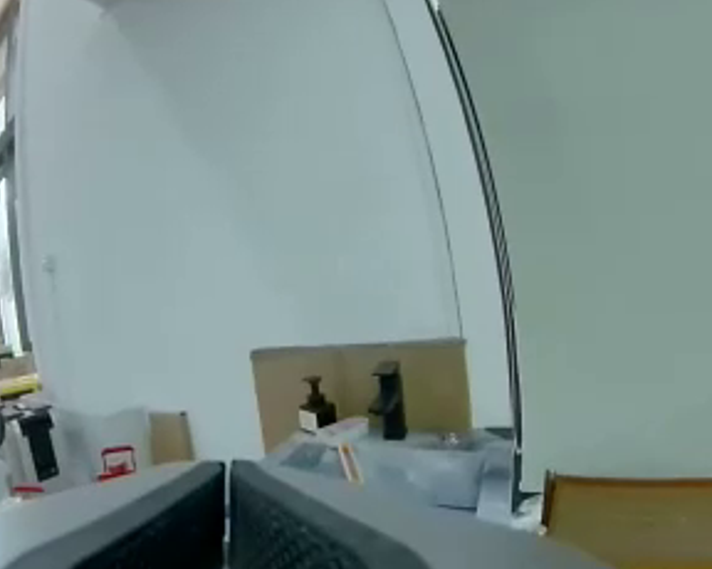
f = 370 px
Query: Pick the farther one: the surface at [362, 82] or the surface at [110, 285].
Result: The surface at [110, 285]
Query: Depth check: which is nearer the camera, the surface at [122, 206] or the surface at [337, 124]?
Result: The surface at [337, 124]
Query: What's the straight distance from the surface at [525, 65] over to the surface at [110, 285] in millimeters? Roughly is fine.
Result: 1644 mm
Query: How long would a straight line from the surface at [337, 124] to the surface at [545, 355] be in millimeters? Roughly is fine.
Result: 789 mm
